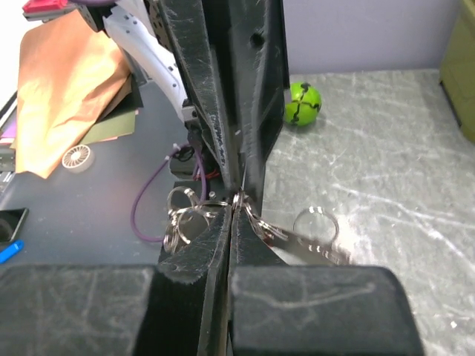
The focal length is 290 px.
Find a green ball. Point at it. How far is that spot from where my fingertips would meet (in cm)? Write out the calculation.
Where the fingertips would meet: at (232, 212), depth ≈ 14.9 cm
Green ball: at (302, 111), depth ≈ 53.4 cm
Ahead = object depth − fingertip depth = 53.4 − 14.9 = 38.5 cm
Right of the fingertips ≈ 11.4 cm
Down from the fingertips ≈ -13.8 cm
Total distance = √(ahead² + right² + down²) = √(38.5² + 11.4² + (-13.8)²) = 42.5 cm
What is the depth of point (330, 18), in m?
0.608
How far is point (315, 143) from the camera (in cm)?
55.9
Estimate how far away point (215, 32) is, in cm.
15.0
